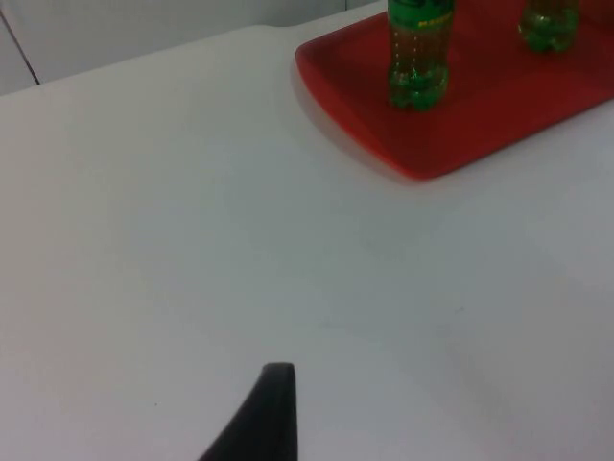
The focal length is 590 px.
Can you measure the point at column 14, row 159 to the point at column 271, row 282?
(a) 228.9 centimeters
(b) 32.5 centimeters
(c) 119.5 centimeters
(d) 62.3 centimeters

b

Tell me the distance between the point at column 332, row 252 and the point at column 311, row 126.
(a) 16.9 centimeters
(b) 33.4 centimeters

a

The point at column 324, row 424 vs the point at column 14, row 159: is the first one nearer the camera?
(a) No
(b) Yes

b

